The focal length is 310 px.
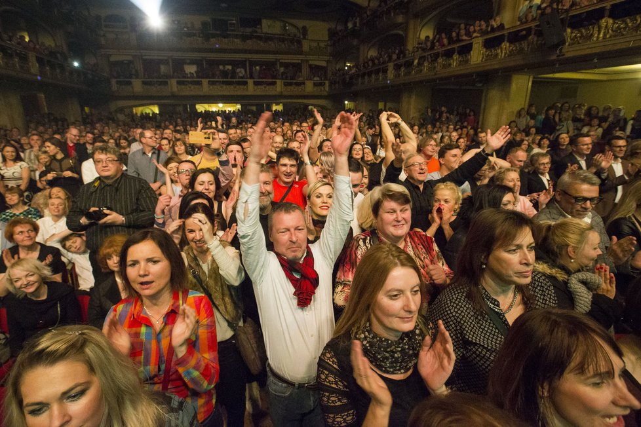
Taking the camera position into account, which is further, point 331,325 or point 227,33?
point 227,33

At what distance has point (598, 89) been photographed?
12773 mm

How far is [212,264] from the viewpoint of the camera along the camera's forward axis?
6.75ft

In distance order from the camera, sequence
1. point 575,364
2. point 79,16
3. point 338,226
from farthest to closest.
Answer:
point 79,16 → point 338,226 → point 575,364

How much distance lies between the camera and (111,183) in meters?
3.05

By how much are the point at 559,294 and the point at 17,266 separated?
3.72 m

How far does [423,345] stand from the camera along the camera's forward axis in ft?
4.92

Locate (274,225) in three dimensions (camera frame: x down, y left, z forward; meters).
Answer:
(0.07, 0.26, 1.79)

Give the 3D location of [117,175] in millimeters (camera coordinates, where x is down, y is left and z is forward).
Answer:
(-382, 2022, 3088)

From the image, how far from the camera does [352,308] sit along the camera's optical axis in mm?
1521

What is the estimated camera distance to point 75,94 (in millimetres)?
19234

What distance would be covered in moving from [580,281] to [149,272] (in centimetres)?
250

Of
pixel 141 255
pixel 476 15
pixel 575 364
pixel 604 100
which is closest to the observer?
pixel 575 364

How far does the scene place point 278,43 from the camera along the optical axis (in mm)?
26219

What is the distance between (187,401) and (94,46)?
97.4 feet

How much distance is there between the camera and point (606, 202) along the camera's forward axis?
162 inches

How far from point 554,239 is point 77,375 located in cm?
273

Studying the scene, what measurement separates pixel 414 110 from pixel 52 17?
71.6 feet

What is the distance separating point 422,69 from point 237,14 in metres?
20.2

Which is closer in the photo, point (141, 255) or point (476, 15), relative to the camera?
point (141, 255)

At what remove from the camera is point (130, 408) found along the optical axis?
120cm

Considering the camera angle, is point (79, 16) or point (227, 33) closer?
point (79, 16)

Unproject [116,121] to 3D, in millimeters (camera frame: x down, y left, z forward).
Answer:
(-6326, 14025, 21281)
